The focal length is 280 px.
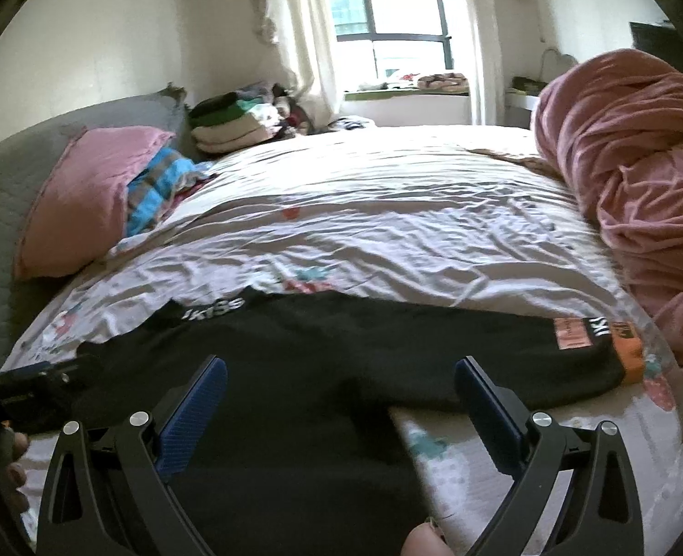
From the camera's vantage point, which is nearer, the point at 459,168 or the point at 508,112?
the point at 459,168

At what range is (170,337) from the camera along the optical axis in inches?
13.15

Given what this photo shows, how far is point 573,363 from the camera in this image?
211 millimetres

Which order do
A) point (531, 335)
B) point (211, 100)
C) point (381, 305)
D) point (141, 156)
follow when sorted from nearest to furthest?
point (531, 335) < point (381, 305) < point (141, 156) < point (211, 100)

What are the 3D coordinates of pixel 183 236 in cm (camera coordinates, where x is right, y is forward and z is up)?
(-36.7, 57.4, 9.6)

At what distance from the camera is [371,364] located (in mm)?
262

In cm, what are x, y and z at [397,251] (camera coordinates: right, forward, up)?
(8.5, 42.2, 4.1)

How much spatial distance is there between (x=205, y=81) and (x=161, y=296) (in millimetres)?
2506

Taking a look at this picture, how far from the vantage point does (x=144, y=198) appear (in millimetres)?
641

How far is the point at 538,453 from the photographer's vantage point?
0.047 meters

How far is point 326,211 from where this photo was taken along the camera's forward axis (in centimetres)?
56.0

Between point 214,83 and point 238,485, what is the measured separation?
2.937m

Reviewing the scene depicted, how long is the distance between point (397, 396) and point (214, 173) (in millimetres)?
1151

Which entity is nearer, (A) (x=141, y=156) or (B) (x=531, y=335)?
(B) (x=531, y=335)

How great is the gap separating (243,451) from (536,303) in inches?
14.17

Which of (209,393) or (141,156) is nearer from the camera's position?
(209,393)

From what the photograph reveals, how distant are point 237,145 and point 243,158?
36.2cm

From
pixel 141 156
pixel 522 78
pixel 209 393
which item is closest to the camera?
pixel 209 393

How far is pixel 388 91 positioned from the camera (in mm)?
2233

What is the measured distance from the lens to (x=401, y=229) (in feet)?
1.555

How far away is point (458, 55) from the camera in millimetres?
2309

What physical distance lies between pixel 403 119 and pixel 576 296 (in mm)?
2624

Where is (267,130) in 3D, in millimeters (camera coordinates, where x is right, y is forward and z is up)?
(-461, 1541, 920)
